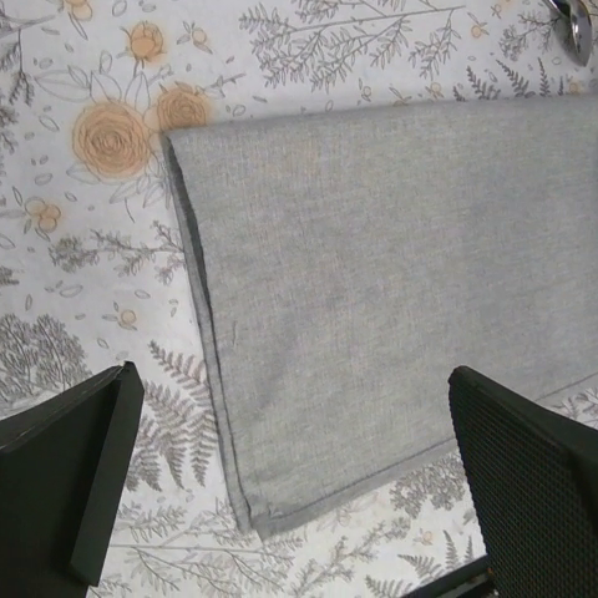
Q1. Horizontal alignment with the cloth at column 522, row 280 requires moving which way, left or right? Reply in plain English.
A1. With respect to the fingers, the cloth at column 522, row 280 is located on the right.

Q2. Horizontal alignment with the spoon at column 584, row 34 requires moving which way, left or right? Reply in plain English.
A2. With respect to the fingers, the spoon at column 584, row 34 is located on the right.

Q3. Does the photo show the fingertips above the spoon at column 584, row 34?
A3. No.

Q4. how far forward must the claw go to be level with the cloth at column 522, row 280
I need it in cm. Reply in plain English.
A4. The axial distance from the jaws to the cloth at column 522, row 280 is 20.1 cm.

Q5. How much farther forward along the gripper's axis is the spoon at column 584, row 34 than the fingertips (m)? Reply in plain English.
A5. Measured along the approach axis, the fingertips are short of the spoon at column 584, row 34 by 0.349 m.

